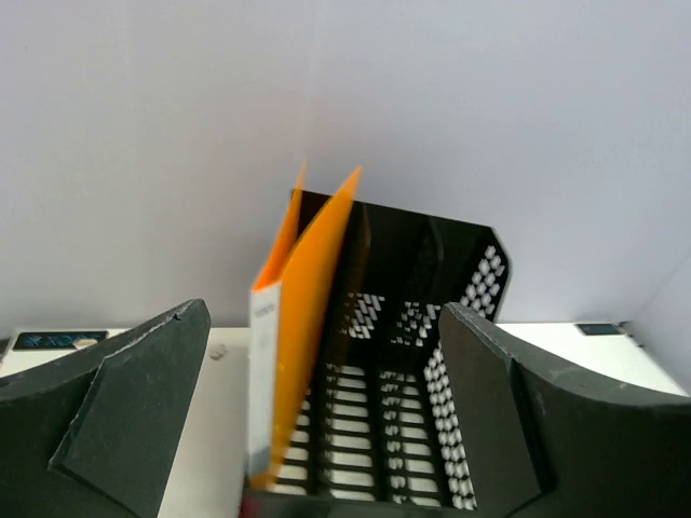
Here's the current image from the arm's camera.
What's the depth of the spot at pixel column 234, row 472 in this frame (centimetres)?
I'd say 48.7 cm.
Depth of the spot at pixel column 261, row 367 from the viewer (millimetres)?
The camera is 319 mm from the spot at pixel column 261, row 367.
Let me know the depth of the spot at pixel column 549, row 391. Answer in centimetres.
I'd say 7.3 cm.
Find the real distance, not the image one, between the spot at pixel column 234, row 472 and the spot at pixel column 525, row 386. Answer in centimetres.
Around 48.6 cm.
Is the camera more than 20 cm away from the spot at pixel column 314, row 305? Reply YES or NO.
YES.
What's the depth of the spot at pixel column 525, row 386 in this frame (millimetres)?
81 mm from the camera.
